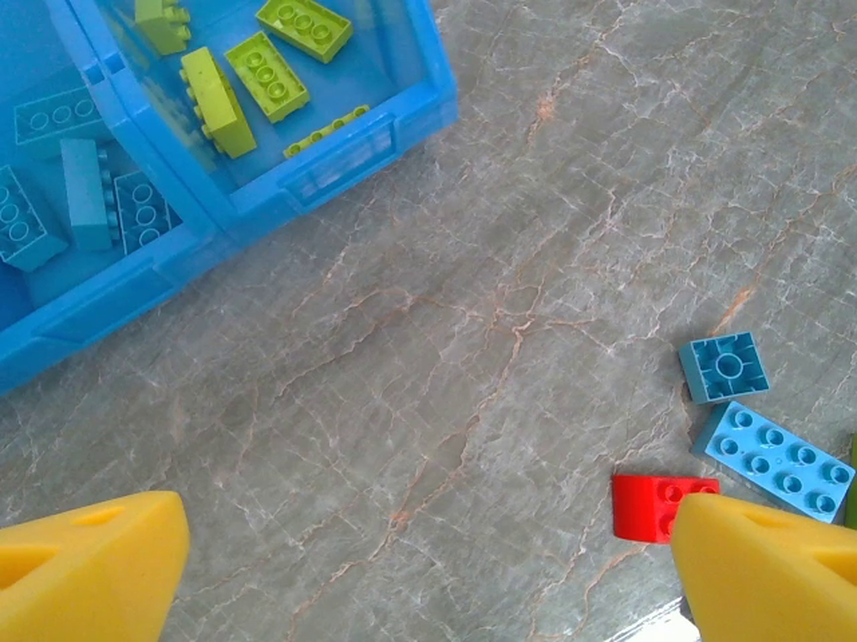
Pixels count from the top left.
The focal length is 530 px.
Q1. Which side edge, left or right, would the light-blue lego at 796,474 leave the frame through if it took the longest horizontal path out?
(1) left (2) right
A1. 1

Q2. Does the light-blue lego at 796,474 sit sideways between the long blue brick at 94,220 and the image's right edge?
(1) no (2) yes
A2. 2

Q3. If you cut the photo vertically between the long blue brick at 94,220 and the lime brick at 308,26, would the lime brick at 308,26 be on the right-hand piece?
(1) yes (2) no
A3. 1

